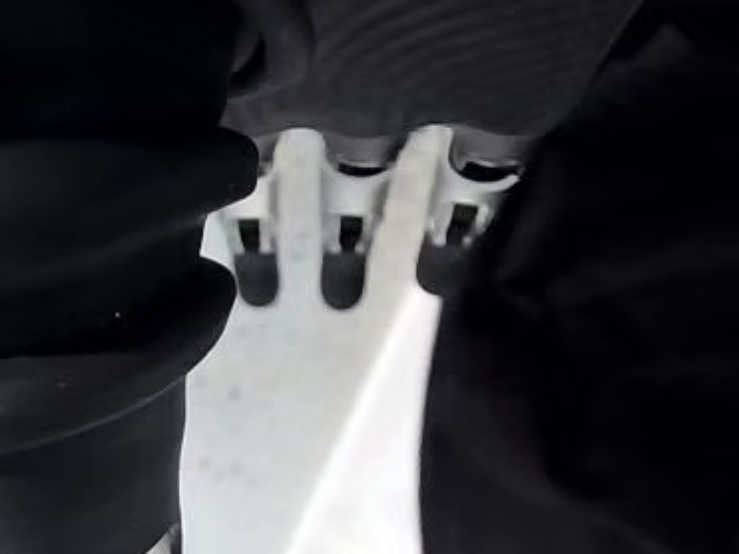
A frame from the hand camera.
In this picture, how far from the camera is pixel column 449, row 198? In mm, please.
153 mm
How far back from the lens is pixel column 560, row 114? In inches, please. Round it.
4 in
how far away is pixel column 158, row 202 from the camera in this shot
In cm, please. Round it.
5 cm
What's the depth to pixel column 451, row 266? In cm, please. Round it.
19 cm
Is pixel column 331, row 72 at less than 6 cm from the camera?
No
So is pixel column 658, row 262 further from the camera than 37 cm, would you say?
No
